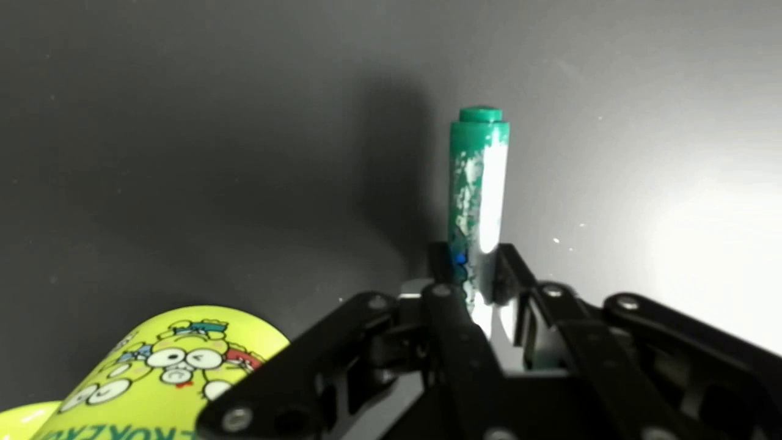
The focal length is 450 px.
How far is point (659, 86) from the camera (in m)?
0.180
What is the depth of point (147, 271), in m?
0.174
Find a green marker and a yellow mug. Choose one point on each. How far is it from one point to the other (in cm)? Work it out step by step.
Green marker: at (479, 130), depth ≈ 14.2 cm
Yellow mug: at (191, 352), depth ≈ 14.5 cm
Gap across the image ≈ 11.7 cm
Depth gap = 14.5 - 14.2 = 0.3 cm
Straight-line distance = √(gap across the image² + depth gap²) = √(11.7² + 0.3²) = 11.7 cm
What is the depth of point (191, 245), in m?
0.174
